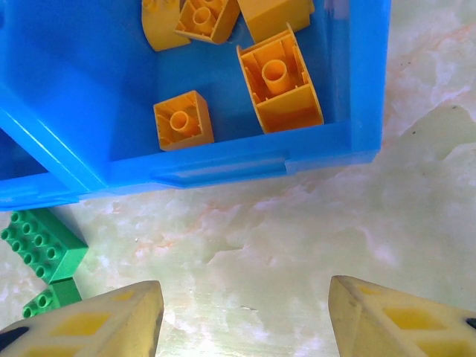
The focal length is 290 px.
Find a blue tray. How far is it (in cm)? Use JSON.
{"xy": [83, 77], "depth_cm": 15.3}
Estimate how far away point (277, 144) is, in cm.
13.5
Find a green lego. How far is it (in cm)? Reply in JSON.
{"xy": [50, 249], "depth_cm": 20.9}
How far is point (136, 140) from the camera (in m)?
0.189
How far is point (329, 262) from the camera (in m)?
0.172
